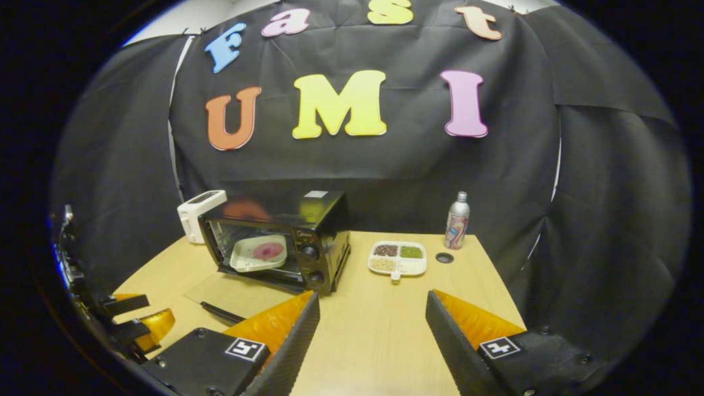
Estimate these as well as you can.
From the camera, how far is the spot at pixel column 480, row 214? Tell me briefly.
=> Roughly 72.6 cm.
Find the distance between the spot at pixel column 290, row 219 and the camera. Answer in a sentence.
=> It's roughly 42.7 cm from the lens.
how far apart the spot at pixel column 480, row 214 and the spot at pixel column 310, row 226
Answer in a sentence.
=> I'd say 66.3 cm.
